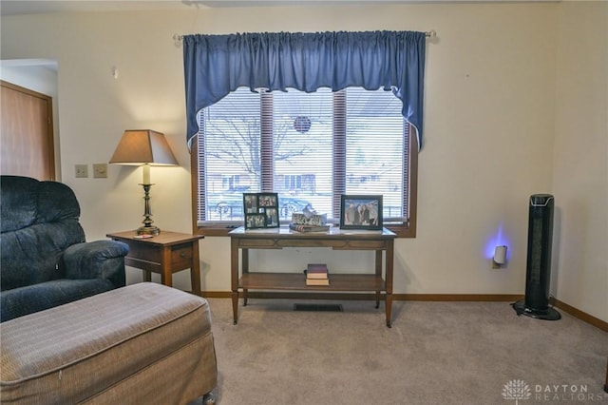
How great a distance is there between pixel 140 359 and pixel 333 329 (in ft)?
4.32

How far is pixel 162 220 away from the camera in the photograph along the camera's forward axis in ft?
8.64

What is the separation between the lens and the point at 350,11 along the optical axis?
244 cm

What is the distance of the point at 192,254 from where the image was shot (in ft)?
7.54

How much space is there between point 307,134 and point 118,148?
1.52 meters

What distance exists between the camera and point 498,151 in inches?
98.1

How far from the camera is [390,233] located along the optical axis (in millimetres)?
2094

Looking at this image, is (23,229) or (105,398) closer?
(105,398)

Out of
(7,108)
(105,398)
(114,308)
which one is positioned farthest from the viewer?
(7,108)

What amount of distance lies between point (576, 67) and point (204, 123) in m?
3.06

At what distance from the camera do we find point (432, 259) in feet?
8.41

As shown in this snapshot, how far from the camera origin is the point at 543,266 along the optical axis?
223cm

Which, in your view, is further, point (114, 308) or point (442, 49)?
point (442, 49)

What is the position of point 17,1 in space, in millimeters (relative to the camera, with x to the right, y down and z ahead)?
(-2352, -1650, 2391)

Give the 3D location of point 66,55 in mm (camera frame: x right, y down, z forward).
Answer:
(-2099, -1300, 2578)

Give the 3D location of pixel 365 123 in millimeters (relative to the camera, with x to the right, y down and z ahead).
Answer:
(542, -701, 2574)

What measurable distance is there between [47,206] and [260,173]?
151 centimetres

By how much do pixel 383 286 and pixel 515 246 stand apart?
133 cm

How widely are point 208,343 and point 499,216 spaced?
249 centimetres

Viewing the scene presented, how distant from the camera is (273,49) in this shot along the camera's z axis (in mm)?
2418

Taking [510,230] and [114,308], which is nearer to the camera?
[114,308]

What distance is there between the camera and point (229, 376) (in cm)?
157

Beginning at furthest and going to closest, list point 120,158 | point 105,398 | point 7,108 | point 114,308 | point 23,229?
1. point 7,108
2. point 120,158
3. point 23,229
4. point 114,308
5. point 105,398
